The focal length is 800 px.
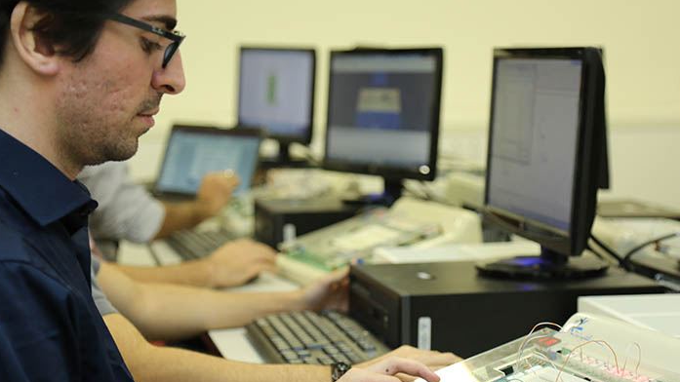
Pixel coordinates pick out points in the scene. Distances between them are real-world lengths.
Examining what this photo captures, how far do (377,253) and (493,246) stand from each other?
259 mm

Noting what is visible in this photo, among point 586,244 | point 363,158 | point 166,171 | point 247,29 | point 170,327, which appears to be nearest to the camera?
point 586,244

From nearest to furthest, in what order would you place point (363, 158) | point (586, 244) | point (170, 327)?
1. point (586, 244)
2. point (170, 327)
3. point (363, 158)

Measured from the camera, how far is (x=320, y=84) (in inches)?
169

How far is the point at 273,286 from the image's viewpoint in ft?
6.70

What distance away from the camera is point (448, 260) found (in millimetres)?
1659

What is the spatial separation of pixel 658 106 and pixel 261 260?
3.61 metres

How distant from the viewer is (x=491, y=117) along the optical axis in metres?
1.69

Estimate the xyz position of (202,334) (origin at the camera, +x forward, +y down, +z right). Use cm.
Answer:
(176, 31, -30)

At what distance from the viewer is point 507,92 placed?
63.5 inches

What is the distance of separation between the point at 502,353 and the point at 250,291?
0.96 meters

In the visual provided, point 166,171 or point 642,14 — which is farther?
point 642,14

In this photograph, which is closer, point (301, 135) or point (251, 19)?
point (301, 135)

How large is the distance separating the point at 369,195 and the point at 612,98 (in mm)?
2931

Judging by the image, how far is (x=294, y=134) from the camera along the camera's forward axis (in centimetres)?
332

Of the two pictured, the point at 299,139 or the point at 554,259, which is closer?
the point at 554,259

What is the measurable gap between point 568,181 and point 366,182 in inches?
118

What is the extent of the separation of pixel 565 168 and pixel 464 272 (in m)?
0.28

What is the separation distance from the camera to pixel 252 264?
6.78ft

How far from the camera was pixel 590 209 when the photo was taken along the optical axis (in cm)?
136

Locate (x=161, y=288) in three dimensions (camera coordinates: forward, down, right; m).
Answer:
(1.81, 0.22, -0.40)

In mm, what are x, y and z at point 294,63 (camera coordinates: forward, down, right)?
(3333, -525, -189)

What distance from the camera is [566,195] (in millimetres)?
1392
